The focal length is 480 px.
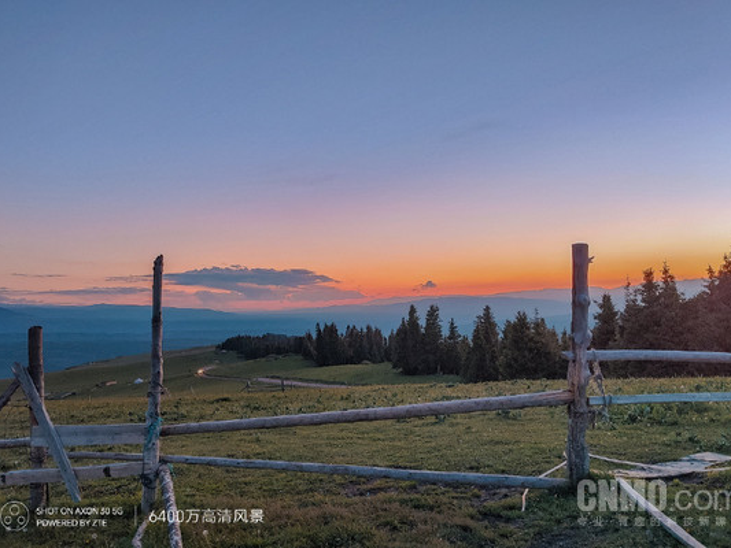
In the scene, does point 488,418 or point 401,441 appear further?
point 488,418

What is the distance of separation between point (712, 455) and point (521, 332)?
1603 inches

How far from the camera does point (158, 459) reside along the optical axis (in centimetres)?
653

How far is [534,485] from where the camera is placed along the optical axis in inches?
246

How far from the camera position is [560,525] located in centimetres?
556

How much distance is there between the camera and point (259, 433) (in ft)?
44.3

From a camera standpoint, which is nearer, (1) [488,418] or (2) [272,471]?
(2) [272,471]

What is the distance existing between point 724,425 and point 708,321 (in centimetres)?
3687

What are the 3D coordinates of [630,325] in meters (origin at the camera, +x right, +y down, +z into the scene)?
(24.07, 4.73, 44.19)

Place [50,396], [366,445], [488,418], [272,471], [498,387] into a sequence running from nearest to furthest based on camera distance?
1. [272,471]
2. [366,445]
3. [488,418]
4. [498,387]
5. [50,396]

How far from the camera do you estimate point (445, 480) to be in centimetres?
642

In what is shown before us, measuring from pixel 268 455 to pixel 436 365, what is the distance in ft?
188

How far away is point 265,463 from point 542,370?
44.1 meters

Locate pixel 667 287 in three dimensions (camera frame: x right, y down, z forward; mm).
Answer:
(27183, 1224, 43888)

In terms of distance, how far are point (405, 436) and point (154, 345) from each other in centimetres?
686

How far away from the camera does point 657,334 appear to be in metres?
43.1

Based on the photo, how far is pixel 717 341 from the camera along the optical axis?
39963 mm

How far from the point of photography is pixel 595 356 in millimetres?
6483

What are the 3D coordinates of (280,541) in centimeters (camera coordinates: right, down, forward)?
(-99, 313, 553)

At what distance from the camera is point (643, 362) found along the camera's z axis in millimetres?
40347

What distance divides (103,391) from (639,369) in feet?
203

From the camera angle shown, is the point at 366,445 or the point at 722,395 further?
the point at 366,445

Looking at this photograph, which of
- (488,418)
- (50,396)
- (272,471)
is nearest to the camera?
(272,471)
